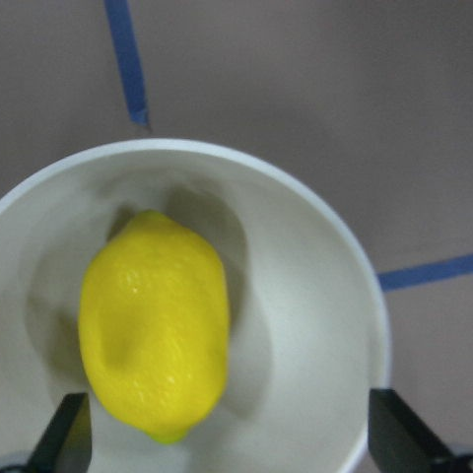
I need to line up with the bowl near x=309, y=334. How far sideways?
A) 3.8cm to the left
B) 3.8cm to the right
B
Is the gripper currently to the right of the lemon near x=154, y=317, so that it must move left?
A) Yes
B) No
A
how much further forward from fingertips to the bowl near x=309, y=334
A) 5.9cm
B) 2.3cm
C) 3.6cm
C
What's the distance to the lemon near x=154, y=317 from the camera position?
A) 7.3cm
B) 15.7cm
B
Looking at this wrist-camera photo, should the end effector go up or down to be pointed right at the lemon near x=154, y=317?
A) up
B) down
A
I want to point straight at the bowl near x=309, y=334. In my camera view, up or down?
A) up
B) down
A
